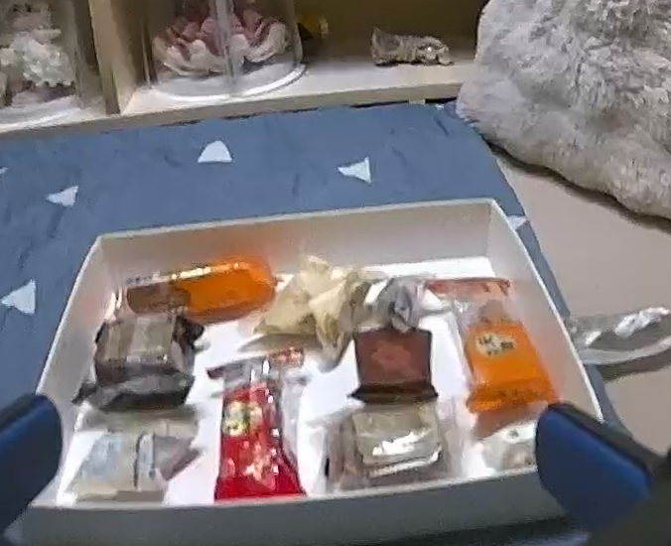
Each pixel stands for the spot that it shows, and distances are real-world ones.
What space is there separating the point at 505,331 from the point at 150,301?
0.254 m

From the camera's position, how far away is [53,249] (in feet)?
2.055

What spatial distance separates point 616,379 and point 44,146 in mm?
643

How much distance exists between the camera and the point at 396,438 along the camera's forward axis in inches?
15.47

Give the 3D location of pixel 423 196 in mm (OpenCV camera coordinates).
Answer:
(79, -69, 661)

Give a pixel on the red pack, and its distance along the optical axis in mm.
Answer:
(256, 440), 407 mm

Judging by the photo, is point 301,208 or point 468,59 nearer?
point 301,208

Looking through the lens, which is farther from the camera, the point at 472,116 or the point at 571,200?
the point at 472,116

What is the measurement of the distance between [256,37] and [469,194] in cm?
35.4

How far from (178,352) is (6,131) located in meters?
0.511

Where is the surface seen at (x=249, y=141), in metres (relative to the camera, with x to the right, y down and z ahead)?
(-0.091, -0.139, 0.770)

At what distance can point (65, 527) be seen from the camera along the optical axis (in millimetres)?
357

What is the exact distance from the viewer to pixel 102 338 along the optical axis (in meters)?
0.484

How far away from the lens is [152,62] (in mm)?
905

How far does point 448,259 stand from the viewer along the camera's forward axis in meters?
0.595

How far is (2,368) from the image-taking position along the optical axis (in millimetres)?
509

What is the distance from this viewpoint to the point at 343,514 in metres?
0.357

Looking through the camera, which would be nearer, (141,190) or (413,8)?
(141,190)
